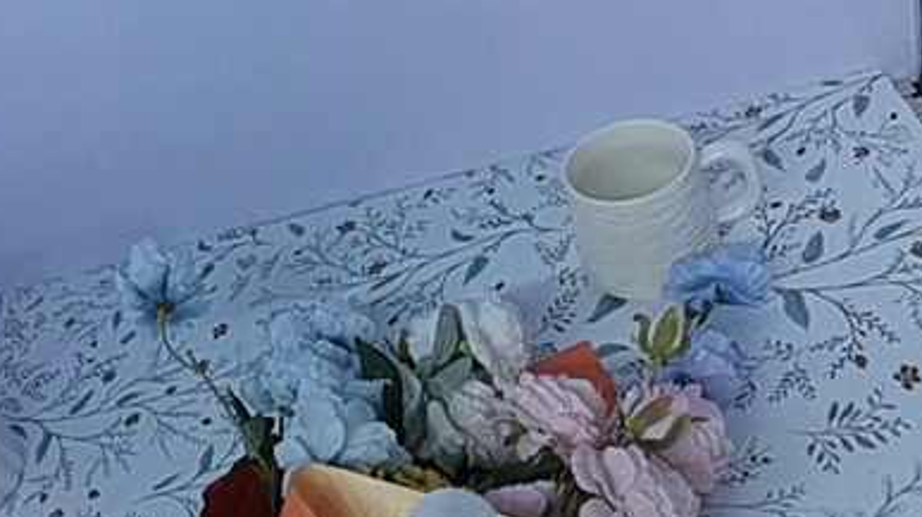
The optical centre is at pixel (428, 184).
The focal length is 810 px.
(1) How many cm is the cream mug from the camera along each axis? The axes are x forward, y right, z down; give signed x, y, z.
Solution: (48.1, 14.0, 0.6)
